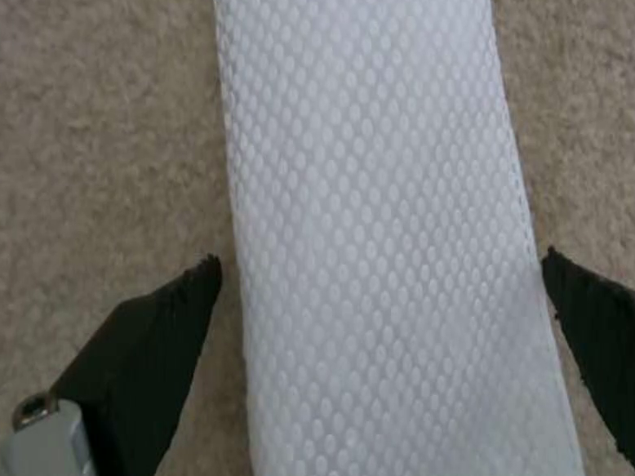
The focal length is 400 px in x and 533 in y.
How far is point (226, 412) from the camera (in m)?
0.127
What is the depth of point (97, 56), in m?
0.120
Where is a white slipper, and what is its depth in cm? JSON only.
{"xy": [385, 246], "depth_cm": 12.7}
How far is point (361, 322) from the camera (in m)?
0.124
